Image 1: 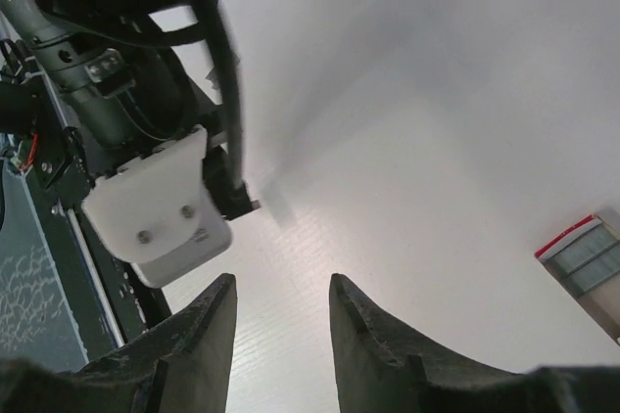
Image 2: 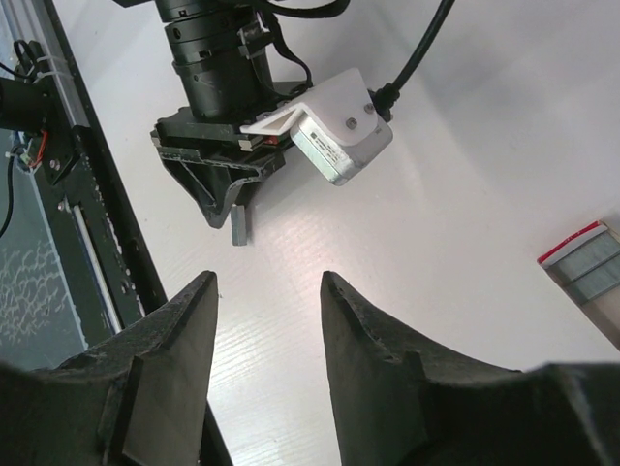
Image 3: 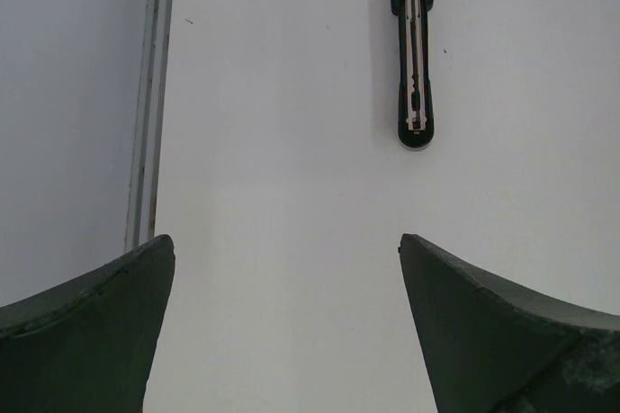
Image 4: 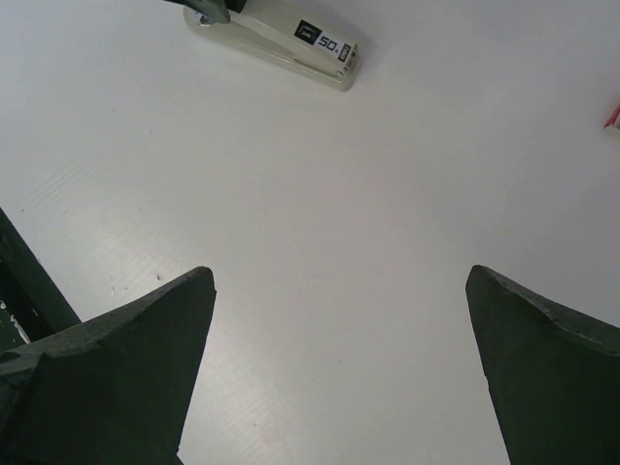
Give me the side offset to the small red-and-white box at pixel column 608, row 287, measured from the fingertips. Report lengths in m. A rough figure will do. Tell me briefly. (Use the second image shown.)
About 0.18 m right.
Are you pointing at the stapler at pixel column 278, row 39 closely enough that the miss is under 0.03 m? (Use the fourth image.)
No.
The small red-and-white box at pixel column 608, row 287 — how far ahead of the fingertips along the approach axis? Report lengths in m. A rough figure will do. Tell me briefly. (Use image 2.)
Approx. 0.04 m.
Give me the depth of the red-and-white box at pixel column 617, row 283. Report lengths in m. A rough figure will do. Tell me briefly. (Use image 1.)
Roughly 0.23 m from the viewpoint.
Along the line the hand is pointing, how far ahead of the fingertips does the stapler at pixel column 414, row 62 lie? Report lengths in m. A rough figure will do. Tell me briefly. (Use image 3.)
0.21 m from the fingertips.
